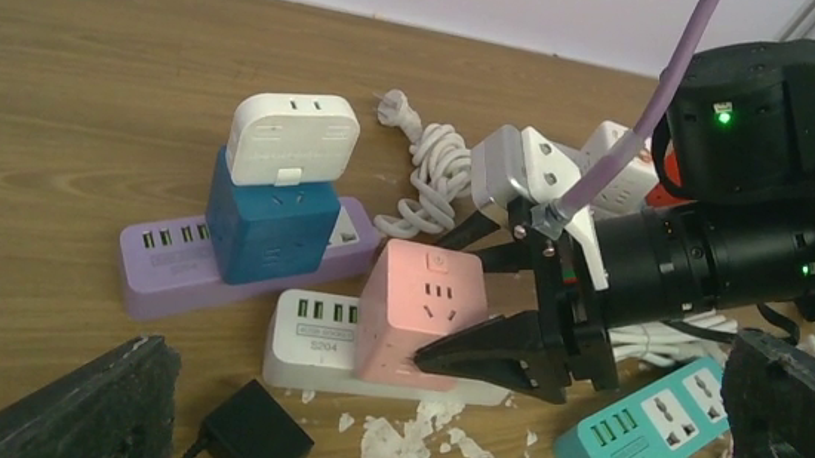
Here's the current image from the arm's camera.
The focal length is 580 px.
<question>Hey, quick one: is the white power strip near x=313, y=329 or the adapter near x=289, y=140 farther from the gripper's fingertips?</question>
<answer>the white power strip</answer>
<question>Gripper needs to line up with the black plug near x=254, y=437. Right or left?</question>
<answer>left</answer>
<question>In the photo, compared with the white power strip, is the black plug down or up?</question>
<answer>down</answer>
